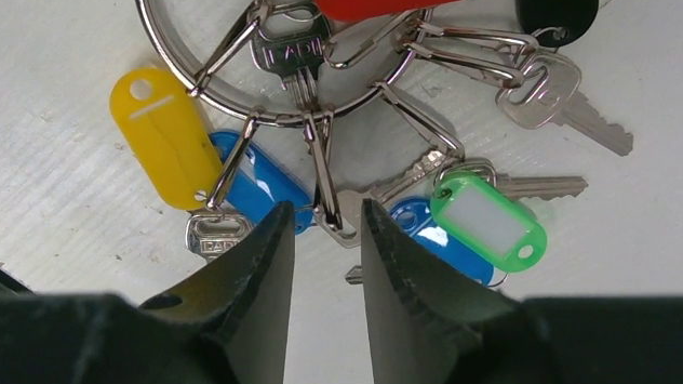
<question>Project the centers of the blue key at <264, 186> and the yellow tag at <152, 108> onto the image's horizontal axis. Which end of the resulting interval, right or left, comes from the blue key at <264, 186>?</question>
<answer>Right.</answer>
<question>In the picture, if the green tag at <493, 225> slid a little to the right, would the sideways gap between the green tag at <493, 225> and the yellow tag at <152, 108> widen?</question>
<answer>Yes.</answer>
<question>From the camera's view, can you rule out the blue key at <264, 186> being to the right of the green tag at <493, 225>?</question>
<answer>Yes.</answer>
